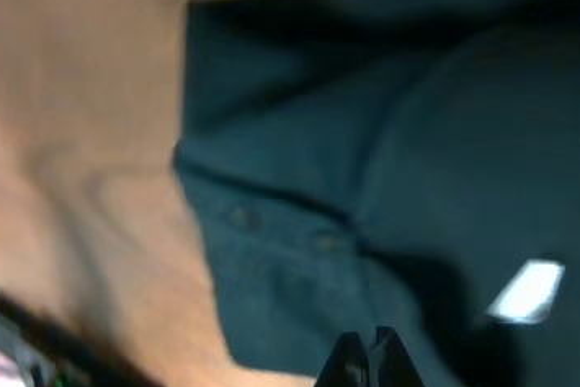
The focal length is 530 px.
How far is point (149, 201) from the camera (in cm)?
35.8
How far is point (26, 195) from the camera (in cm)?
46.7
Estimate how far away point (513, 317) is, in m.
0.203
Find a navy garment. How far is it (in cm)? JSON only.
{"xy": [458, 123], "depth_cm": 18.4}
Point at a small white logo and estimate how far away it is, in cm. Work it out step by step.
Location: (520, 307)
Endpoints: (511, 282), (552, 302)
Size in pixels = √((552 − 511)² + (302 − 282)²) = 46 px
Physical size ≈ 1.6 cm
Depth = focal length × physical size / size in pixels = 530 × 1.6 / 46 = 18.4 cm
